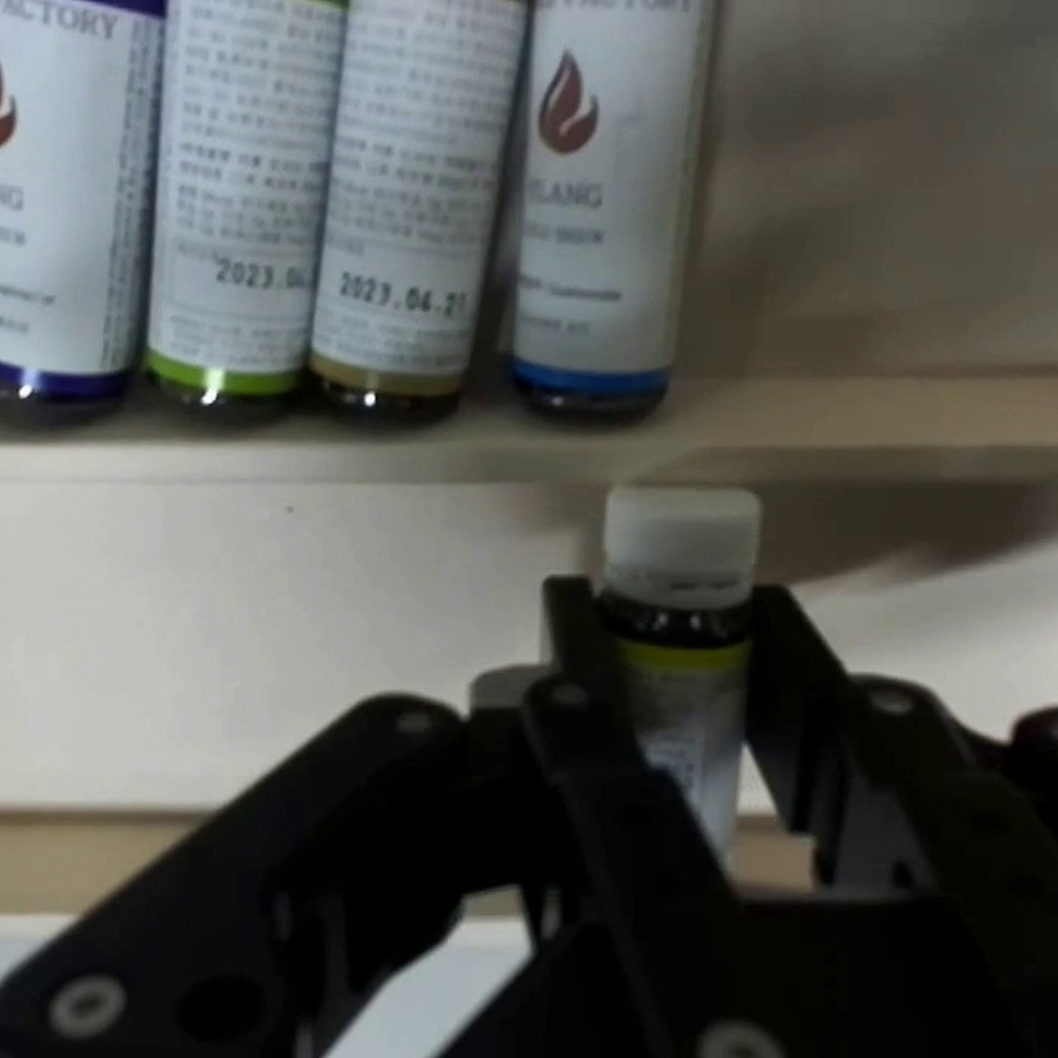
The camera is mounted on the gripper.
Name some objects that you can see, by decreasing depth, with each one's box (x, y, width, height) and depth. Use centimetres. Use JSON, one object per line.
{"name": "white labeled bottle", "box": [598, 488, 162, 367], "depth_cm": 15.4}
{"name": "white labeled bottle", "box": [147, 0, 200, 419], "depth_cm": 14.1}
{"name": "white labeled bottle", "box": [310, 0, 218, 422], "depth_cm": 14.0}
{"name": "white labeled bottle", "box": [513, 0, 203, 422], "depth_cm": 13.8}

